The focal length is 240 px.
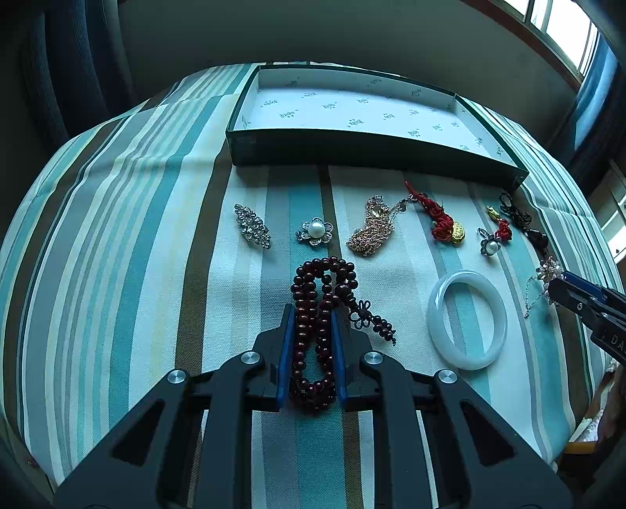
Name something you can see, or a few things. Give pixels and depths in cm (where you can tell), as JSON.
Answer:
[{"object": "white bangle", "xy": [436, 313]}, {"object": "shallow dark green box", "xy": [352, 148], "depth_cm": 17.9}, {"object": "crystal brooch", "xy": [252, 226], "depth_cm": 15.2}]

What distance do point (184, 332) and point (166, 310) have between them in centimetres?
1.9

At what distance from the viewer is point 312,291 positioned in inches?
4.89

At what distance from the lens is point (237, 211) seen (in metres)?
0.159

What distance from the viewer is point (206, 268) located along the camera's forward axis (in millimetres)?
140

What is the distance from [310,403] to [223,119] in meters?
0.284

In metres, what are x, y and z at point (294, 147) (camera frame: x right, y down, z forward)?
(-0.015, -0.084, 0.176)

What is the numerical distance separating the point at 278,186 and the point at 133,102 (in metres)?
0.833

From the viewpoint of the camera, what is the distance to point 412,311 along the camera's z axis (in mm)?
136

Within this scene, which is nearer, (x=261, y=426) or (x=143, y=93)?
(x=261, y=426)

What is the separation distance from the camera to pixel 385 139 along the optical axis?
170 mm

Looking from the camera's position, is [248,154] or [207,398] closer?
[207,398]

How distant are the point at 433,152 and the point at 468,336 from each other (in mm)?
153

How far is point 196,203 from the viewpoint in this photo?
0.166m

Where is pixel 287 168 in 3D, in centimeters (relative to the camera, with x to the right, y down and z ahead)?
(-2.1, -7.1, 19.1)

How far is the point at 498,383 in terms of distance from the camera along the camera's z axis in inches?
4.32

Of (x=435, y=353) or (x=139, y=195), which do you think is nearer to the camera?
(x=435, y=353)

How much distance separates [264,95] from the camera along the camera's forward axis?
270 mm
